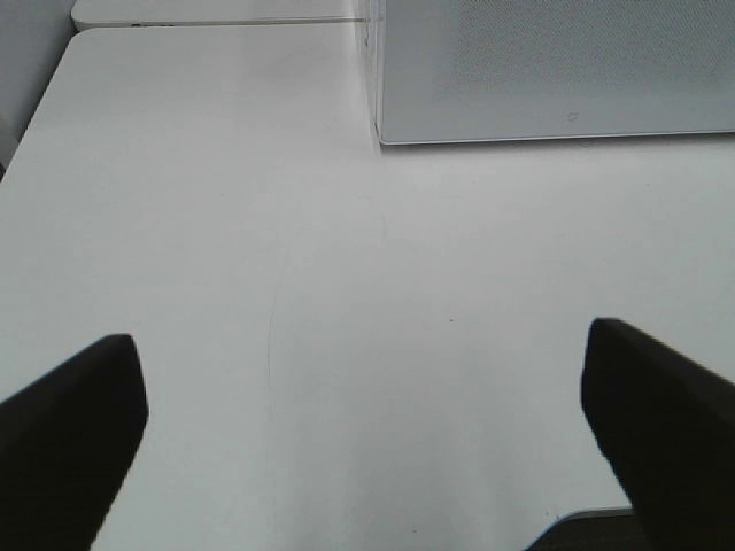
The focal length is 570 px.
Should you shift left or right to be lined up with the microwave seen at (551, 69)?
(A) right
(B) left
A

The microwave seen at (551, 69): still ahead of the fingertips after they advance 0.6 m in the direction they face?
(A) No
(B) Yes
A

